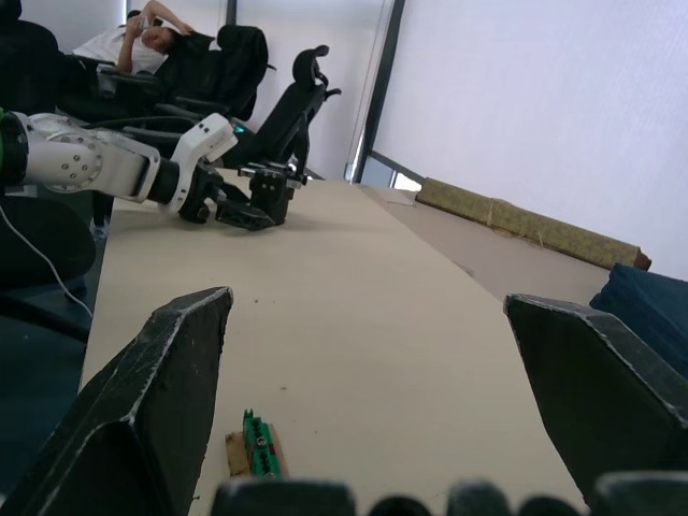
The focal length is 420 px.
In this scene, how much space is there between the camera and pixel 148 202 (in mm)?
502

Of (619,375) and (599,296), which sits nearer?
(619,375)

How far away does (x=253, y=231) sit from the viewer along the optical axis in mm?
494

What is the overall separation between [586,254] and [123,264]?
67.3 centimetres

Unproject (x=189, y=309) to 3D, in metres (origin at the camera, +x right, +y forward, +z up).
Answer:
(-0.030, 0.080, -0.010)

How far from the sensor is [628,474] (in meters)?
0.066

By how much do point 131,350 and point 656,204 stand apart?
3.187 ft

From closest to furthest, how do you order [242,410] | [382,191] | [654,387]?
[654,387]
[242,410]
[382,191]

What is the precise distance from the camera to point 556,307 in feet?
0.272

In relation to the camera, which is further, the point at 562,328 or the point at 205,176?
the point at 205,176

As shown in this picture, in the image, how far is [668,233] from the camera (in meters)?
0.784

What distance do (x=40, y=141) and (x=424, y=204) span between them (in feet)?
1.934

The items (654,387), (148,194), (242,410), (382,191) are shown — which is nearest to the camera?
(654,387)

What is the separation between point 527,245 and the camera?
2.305 feet

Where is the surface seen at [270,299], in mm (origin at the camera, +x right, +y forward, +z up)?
(-68, 365, -35)

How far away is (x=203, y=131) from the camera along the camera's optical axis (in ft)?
1.545

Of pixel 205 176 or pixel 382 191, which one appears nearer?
pixel 205 176

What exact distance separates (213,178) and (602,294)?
47.4 centimetres

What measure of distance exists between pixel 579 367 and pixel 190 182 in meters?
0.447

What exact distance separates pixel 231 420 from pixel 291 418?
0.034 meters

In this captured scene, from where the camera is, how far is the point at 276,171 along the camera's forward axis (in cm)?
50.4

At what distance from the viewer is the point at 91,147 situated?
0.387 m

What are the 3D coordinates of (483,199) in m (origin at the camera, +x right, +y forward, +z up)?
(0.242, 0.766, 0.107)
